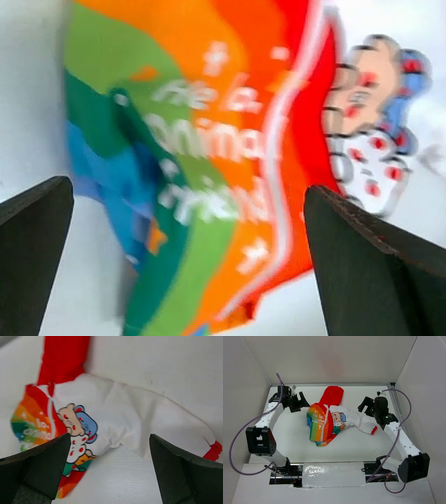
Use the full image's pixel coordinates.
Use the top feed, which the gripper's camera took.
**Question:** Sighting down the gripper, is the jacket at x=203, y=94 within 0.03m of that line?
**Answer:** No

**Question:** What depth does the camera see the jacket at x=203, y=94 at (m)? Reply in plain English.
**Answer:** That's 0.262m.

